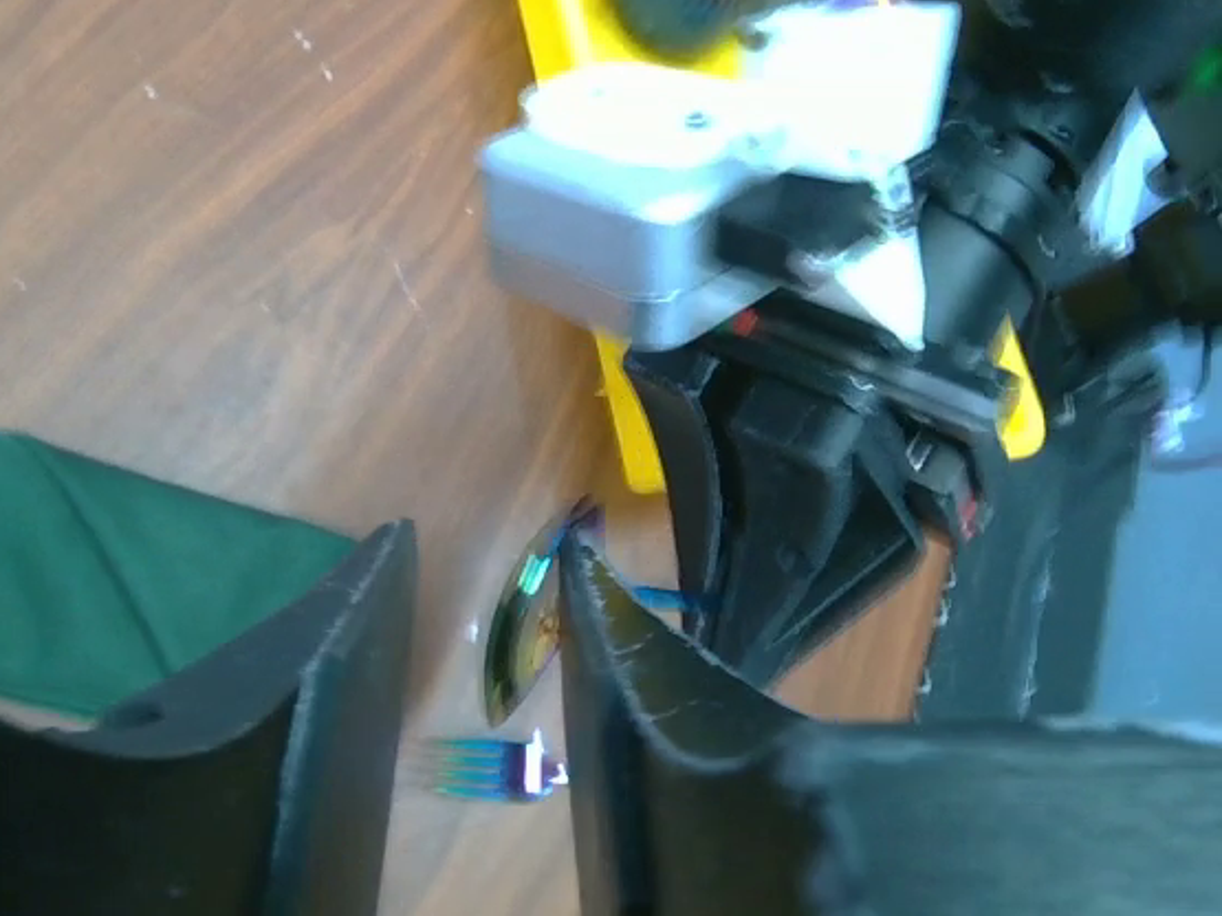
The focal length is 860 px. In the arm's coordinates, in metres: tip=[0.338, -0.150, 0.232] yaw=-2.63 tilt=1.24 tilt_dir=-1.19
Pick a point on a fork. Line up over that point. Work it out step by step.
Fork: at (470, 769)
Where the gripper would land: (311, 658)
Offset right in the image ≈ 0.067 m
Offset up in the image ≈ -0.041 m
Image right, in the arm's axes = (cos(yaw), sin(yaw)) = (cos(-2.63), sin(-2.63)) = (-0.872, -0.490)
Image up, in the arm's axes = (-sin(yaw), cos(yaw)) = (0.490, -0.872)
Move = offset right × image right + offset up × image up = 0.067 × (-0.872, -0.490) + (-0.041) × (0.490, -0.872) = (-0.079, 0.003) m
Goal = tip + move = (0.338, -0.150) + (-0.079, 0.003) = (0.259, -0.147) m
Distance to move = √((-0.079)² + 0.003²) = 0.079 m
Already lined up (within 0.02 m)? 0.079 ≥ 0.02, so no
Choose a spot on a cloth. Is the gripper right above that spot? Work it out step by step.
Cloth: at (25, 571)
Where the gripper would land: (311, 658)
Offset right in the image ≈ -0.102 m
Offset up in the image ≈ 0.023 m
Image right, in the arm's axes = (cos(yaw), sin(yaw)) = (cos(-2.63), sin(-2.63)) = (-0.872, -0.490)
Image up, in the arm's axes = (-sin(yaw), cos(yaw)) = (0.490, -0.872)
Move = offset right × image right + offset up × image up = -0.102 × (-0.872, -0.490) + 0.023 × (0.490, -0.872) = (0.100, 0.030) m
Goal = tip + move = (0.338, -0.150) + (0.100, 0.030) = (0.438, -0.120) m
Distance to move = √(0.100² + 0.030²) = 0.104 m
Lined up (within 0.02 m)? 0.104 ≥ 0.02, so no
